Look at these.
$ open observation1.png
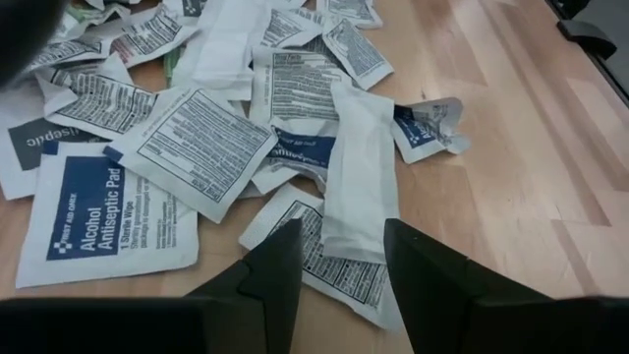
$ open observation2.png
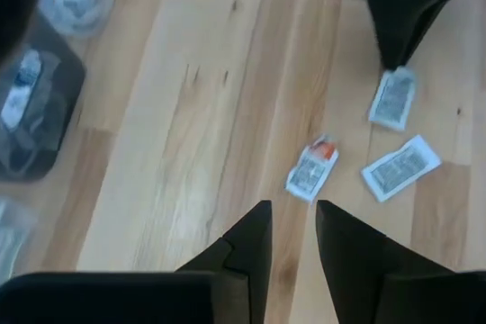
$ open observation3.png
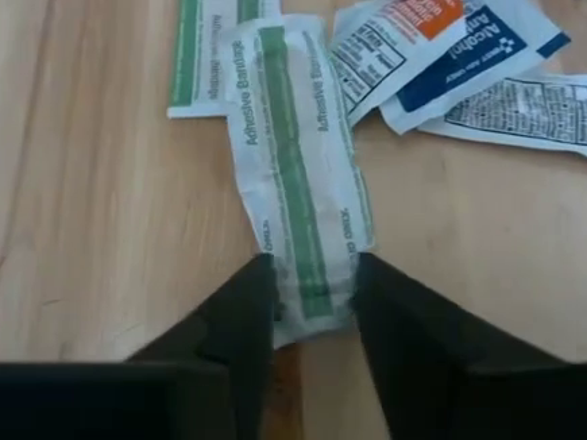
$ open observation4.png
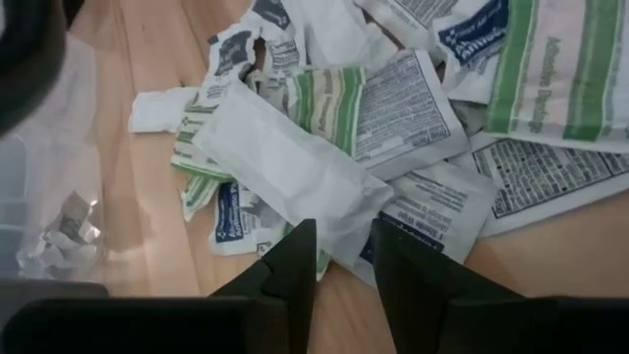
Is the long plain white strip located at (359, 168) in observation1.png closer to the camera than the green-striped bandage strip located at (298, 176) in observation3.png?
No.
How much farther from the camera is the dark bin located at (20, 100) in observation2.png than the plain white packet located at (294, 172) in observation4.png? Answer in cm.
9 cm.
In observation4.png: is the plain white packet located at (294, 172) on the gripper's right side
No.
